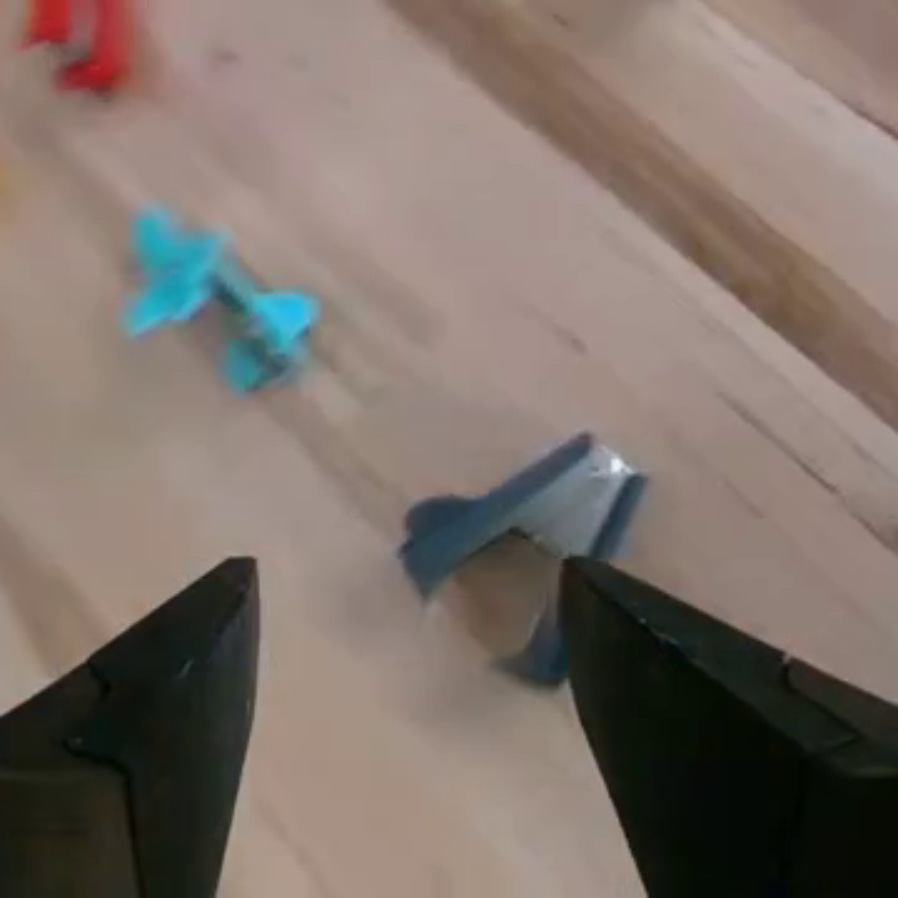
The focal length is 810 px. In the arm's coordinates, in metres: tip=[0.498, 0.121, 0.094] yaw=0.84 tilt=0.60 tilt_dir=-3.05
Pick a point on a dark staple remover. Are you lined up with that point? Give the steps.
Dark staple remover: at (569, 507)
Where the gripper would land, going straight down: (558, 544)
Gap right in the image ≈ 0.003 m
Gap up in the image ≈ 0.008 m
Image right, in the arm's axes = (cos(yaw), sin(yaw)) = (cos(0.84), sin(0.84)) = (0.667, 0.745)
Image up, in the arm's axes = (-sin(yaw), cos(yaw)) = (-0.745, 0.667)
Move = gap right × image right + gap up × image up = 0.003 × (0.667, 0.745) + 0.008 × (-0.745, 0.667) = (-0.004, 0.008) m
New position = tip + move = (0.498, 0.121) + (-0.004, 0.008) = (0.494, 0.129) m
Length of the move = √((-0.004)² + 0.008²) = 0.009 m
Lined up (within 0.02 m)? 0.009 < 0.02, so yes
